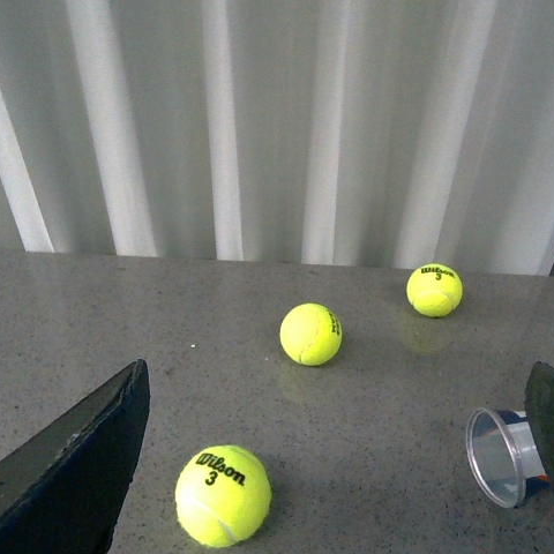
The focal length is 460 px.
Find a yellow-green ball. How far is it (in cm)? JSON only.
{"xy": [224, 489], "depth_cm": 30.9}
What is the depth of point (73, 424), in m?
0.076
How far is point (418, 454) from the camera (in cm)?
41.5
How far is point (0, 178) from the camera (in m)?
0.656
